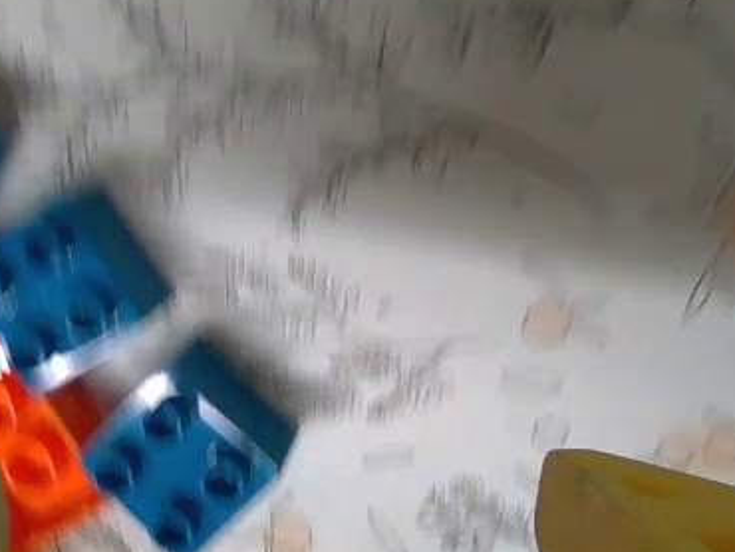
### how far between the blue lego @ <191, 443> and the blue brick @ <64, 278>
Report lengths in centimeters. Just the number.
4.1

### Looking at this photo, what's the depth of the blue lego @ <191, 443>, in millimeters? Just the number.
152

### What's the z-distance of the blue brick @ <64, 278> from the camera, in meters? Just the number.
0.154

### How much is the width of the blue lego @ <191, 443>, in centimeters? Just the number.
3.5

